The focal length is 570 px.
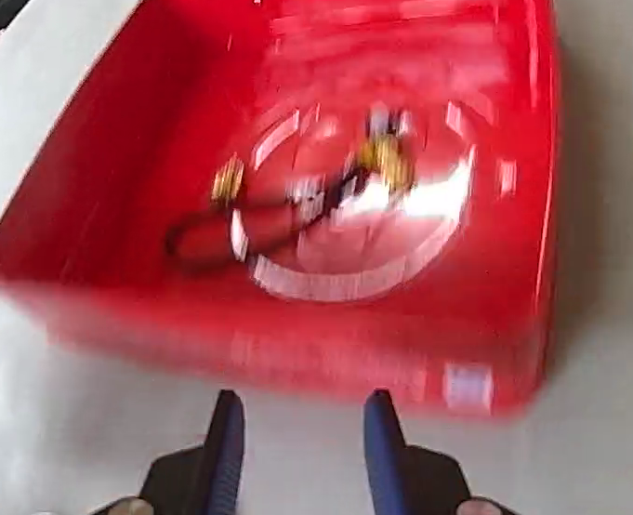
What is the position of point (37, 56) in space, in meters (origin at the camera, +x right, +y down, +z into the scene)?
(-0.290, -0.213, 0.521)

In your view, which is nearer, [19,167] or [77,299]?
[77,299]

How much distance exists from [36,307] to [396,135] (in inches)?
7.50

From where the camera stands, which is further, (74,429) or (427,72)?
(427,72)

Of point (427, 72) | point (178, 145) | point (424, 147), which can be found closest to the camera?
point (424, 147)

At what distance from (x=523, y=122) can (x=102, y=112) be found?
0.23 metres

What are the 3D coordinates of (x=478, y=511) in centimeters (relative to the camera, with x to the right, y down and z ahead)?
(2.4, 3.7, 7.6)

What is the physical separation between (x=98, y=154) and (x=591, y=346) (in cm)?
27.4

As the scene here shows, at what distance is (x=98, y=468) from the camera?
0.780 ft

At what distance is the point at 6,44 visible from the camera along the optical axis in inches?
23.33

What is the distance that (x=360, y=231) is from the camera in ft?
0.85

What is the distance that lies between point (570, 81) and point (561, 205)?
0.08m

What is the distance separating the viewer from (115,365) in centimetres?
26.6

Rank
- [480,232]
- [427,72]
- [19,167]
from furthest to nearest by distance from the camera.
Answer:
[19,167]
[427,72]
[480,232]

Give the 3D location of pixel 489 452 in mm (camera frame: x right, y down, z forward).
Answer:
(62, 69, 188)

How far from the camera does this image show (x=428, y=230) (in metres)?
0.25

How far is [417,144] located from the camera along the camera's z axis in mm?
275

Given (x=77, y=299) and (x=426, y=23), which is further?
(x=426, y=23)

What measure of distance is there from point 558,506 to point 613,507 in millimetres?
20

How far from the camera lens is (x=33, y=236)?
0.898 ft

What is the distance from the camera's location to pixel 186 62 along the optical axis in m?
0.37

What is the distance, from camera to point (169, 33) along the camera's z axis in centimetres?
35.6

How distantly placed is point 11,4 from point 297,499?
247.9 centimetres
